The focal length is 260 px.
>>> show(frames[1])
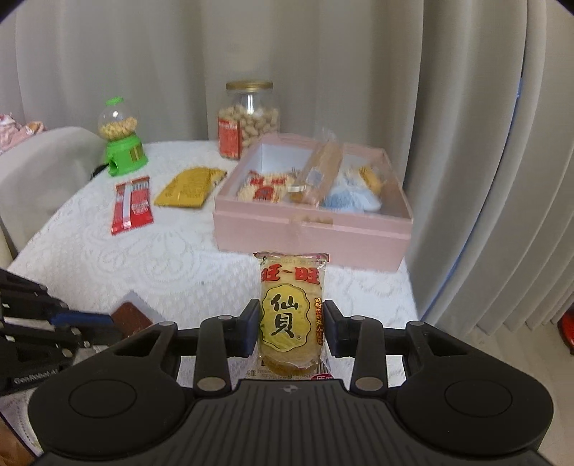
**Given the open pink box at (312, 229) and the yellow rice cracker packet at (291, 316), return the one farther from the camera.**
The open pink box

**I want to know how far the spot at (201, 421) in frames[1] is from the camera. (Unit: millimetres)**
43 millimeters

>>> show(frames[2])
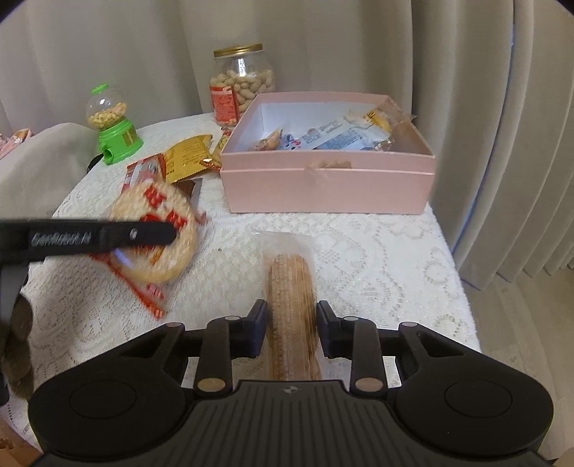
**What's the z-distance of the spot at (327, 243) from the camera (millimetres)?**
234 millimeters

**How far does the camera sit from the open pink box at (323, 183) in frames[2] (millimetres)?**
236 millimeters

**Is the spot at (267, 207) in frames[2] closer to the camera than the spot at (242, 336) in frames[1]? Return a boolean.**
False

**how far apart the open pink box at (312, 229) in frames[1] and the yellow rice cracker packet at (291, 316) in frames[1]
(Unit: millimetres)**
142 millimeters

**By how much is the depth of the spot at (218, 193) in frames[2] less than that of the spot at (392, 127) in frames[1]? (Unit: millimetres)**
145 millimeters

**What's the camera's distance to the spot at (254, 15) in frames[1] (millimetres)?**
375 millimeters

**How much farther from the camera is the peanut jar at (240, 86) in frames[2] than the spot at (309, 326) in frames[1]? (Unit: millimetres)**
263 millimeters

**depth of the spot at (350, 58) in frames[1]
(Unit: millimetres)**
408 millimeters

